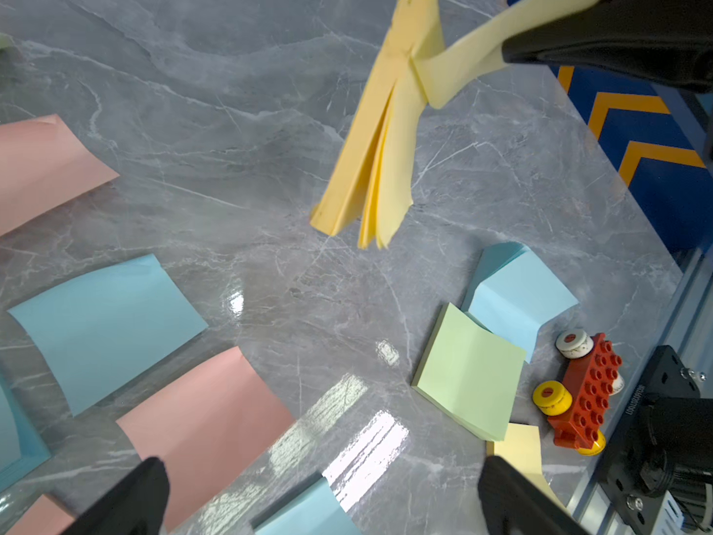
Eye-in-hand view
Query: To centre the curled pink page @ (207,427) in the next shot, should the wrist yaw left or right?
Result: left
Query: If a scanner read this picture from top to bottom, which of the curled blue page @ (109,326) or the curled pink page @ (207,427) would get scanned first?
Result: the curled blue page
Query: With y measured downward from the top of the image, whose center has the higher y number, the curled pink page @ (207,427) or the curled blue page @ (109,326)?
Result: the curled pink page
